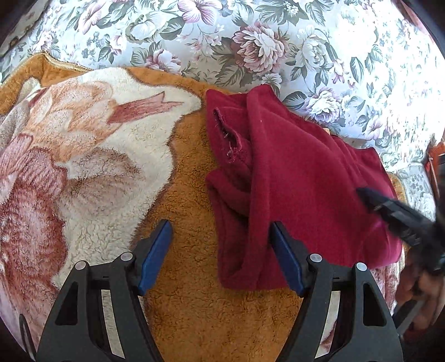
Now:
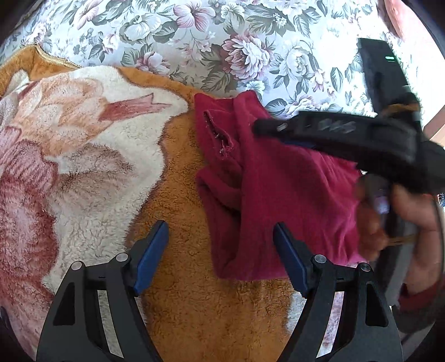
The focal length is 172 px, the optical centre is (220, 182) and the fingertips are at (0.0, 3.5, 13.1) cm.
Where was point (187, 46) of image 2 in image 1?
[196, 41]
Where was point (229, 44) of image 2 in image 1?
[240, 36]
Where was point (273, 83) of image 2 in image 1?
[290, 75]
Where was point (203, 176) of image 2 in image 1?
[213, 179]
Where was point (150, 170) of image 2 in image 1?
[158, 173]
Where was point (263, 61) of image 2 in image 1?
[278, 52]
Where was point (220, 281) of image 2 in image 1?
[225, 289]
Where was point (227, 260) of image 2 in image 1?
[233, 268]
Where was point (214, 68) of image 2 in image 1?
[227, 62]
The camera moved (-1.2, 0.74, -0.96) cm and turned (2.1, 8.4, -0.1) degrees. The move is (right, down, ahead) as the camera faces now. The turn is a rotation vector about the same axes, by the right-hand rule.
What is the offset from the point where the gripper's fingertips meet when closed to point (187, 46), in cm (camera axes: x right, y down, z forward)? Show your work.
Same point in image 1: (196, 41)
Lens distortion: too large to triangulate
Depth by eye ~ 19.6 cm
Right of the camera ~ -5.0 cm
Down from the camera ~ -20.5 cm
From the fingertips = (right, down, depth) - fingertips = (-5.0, -20.5, 19.6) - (0.0, 3.5, 13.1) = (-5.0, -24.0, 6.5) cm
If I closed now, would that point be between the fingertips? no
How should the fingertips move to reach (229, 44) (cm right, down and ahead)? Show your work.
Same point in image 1: (240, 36)
Lens distortion: too large to triangulate
Depth by eye ~ 19.9 cm
Right of the camera ~ 1.4 cm
Down from the camera ~ -21.0 cm
From the fingertips = (right, down, depth) - fingertips = (1.4, -21.0, 19.9) - (0.0, 3.5, 13.1) = (1.4, -24.5, 6.8) cm
If I closed now, would that point be between the fingertips? no
